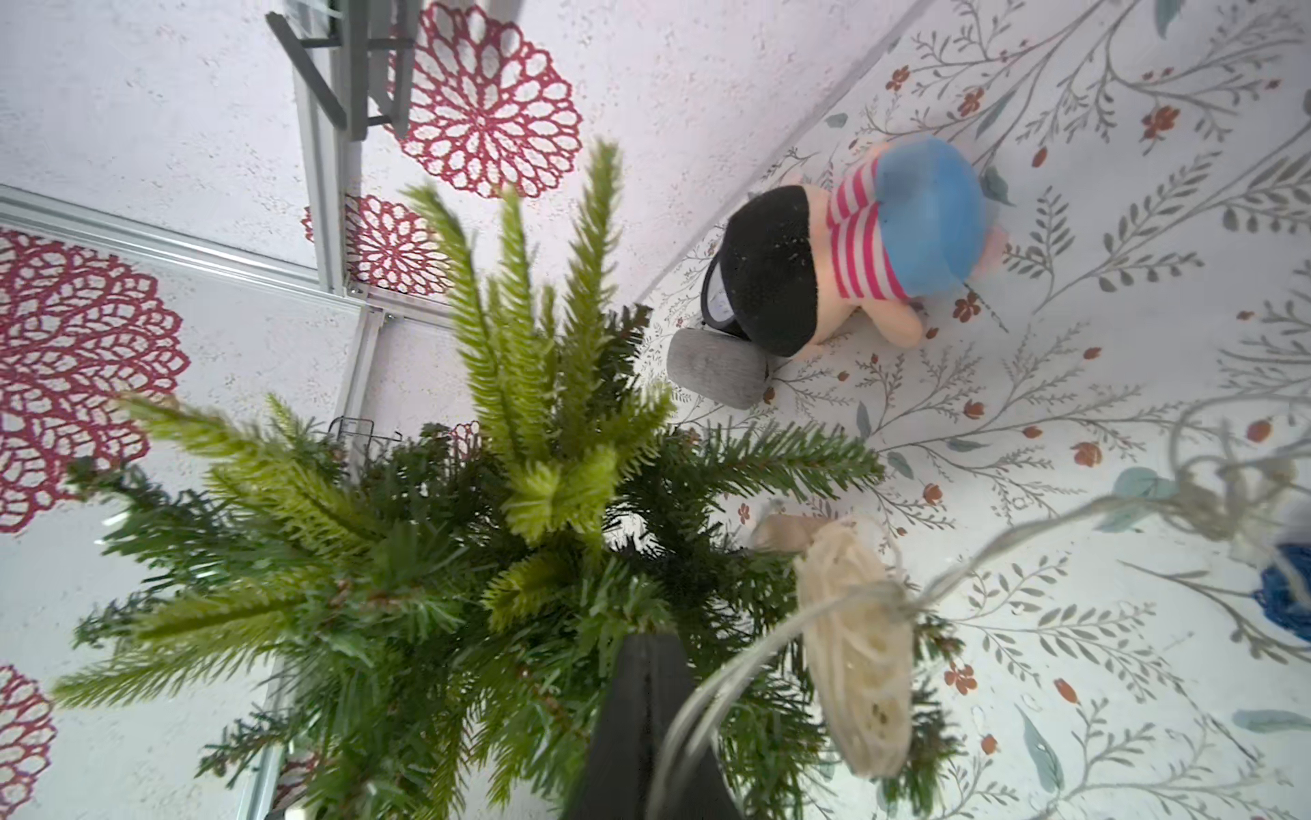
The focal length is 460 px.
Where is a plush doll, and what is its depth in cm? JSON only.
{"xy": [885, 243], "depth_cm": 26.8}
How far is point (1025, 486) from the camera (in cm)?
24.5
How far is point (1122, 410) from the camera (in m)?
0.217
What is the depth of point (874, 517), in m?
0.317
